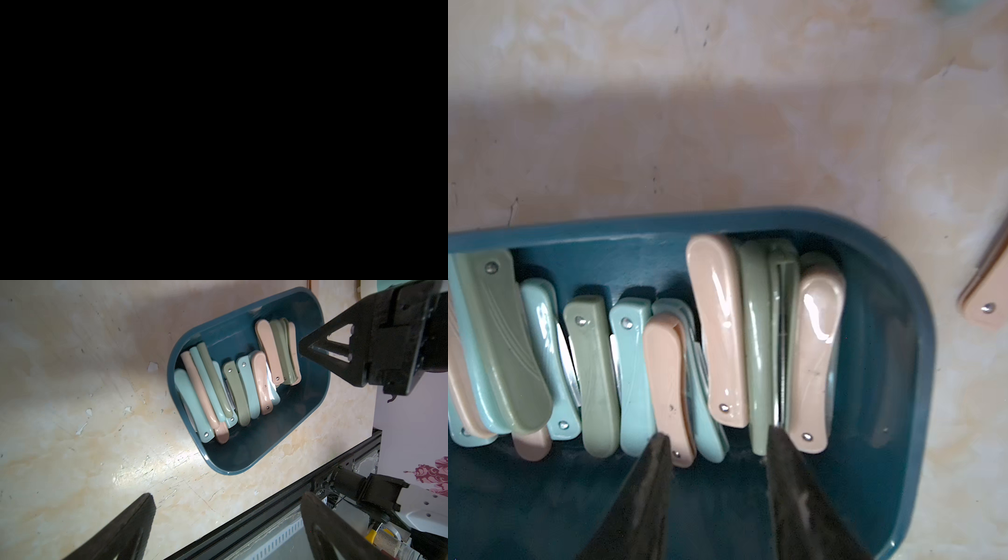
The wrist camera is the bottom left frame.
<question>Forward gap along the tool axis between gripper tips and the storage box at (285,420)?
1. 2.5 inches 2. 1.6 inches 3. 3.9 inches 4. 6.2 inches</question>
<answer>4. 6.2 inches</answer>
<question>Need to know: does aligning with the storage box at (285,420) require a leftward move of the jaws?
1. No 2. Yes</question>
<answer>1. No</answer>
